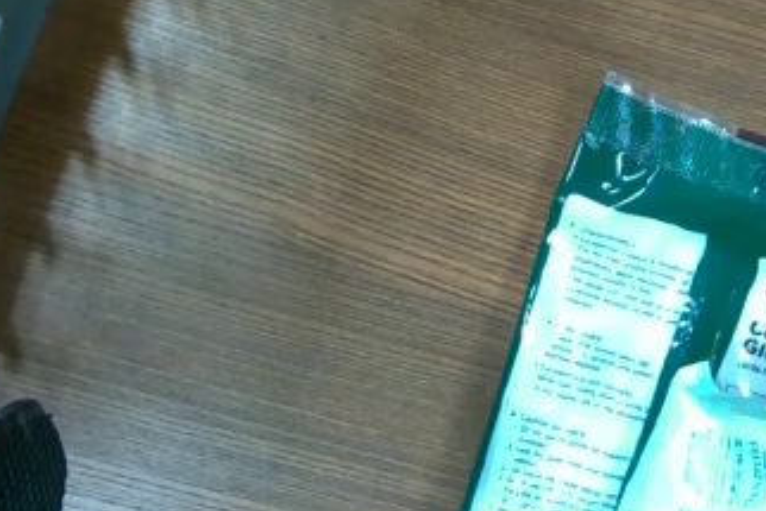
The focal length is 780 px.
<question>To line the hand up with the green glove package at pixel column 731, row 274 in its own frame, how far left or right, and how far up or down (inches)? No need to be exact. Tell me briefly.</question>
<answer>It's 4 inches right and 3 inches down.</answer>
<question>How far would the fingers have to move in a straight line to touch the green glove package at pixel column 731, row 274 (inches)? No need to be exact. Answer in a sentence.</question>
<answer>Distance from the claw tips to the green glove package at pixel column 731, row 274 is estimated at 8 inches.</answer>
